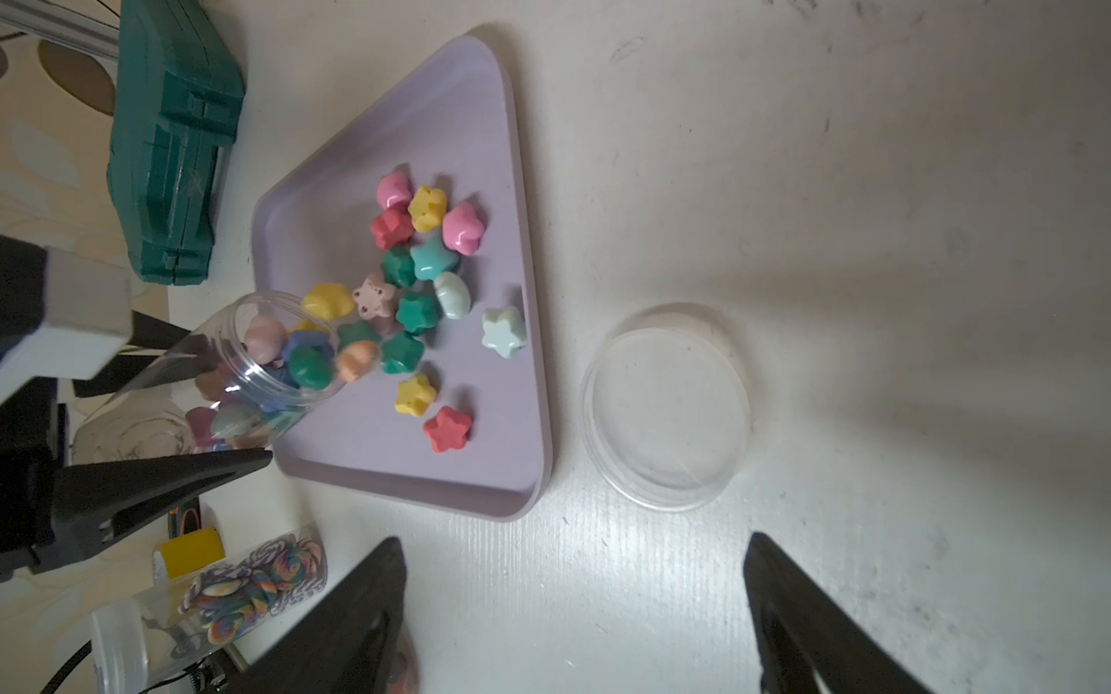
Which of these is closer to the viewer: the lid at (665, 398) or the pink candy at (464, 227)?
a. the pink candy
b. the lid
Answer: b.
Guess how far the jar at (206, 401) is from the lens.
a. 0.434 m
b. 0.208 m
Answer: b.
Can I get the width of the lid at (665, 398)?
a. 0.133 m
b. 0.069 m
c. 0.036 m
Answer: b.
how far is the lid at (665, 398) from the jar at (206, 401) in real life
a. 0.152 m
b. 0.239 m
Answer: b.
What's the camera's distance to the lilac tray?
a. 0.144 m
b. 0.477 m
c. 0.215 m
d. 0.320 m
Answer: c.
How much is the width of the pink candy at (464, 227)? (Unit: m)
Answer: 0.022 m
